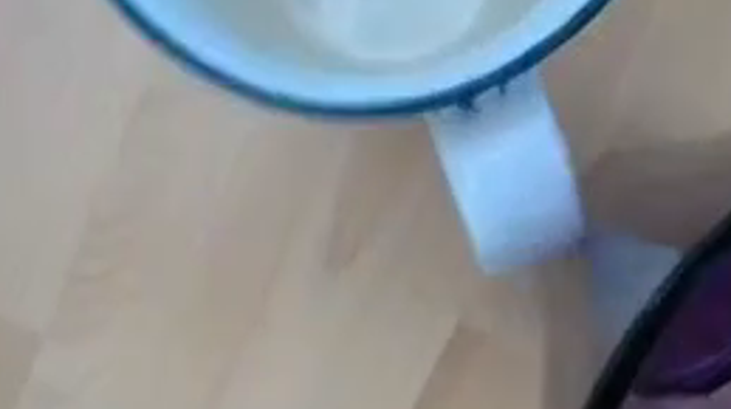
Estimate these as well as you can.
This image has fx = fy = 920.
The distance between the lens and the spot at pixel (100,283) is 23.4cm.
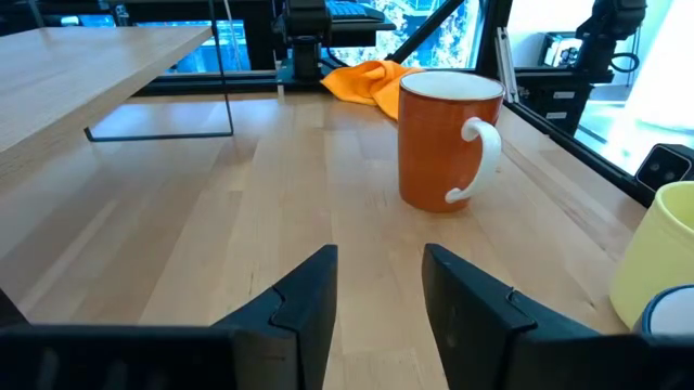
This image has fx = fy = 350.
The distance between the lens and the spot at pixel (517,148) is 47.7cm.
